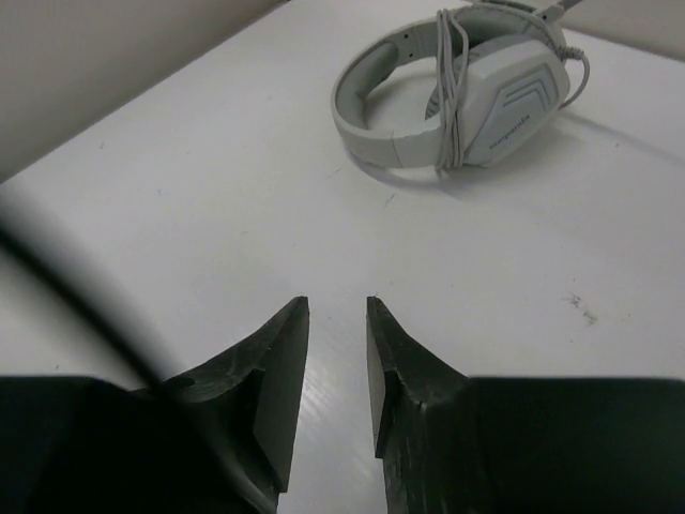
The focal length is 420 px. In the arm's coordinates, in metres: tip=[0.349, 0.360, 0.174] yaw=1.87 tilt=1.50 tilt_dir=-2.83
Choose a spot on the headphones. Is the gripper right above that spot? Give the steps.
Headphones: pixel (500, 53)
Going straight down, the gripper lands at: (381, 421)
Offset right in the image ≈ 0.110 m
Offset up in the image ≈ 0.237 m
Image right, in the arm's axes = (cos(yaw), sin(yaw)) = (cos(1.87), sin(1.87)) = (-0.295, 0.956)
Image up, in the arm's axes = (-sin(yaw), cos(yaw)) = (-0.956, -0.295)
Move = offset right · image right + offset up · image up = 0.110 · (-0.295, 0.956) + 0.237 · (-0.956, -0.295) = (-0.259, 0.035) m
Target = tip + move = (0.349, 0.360) + (-0.259, 0.035) = (0.090, 0.395) m
Length of the move = √((-0.259)² + 0.035²) = 0.261 m
Lined up (within 0.02 m)? 0.261 ≥ 0.02, so no
